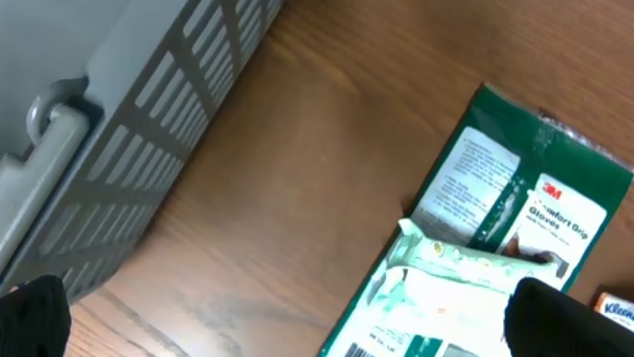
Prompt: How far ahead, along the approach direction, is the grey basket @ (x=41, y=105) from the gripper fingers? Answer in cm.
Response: 5.3 cm

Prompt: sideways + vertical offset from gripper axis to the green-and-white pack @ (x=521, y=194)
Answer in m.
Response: 0.191 m to the right, 0.137 m down

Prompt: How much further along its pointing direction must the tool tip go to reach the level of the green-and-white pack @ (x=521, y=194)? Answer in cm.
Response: 25.0 cm

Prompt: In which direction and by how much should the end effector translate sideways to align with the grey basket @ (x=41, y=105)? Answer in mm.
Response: 67 mm to the left

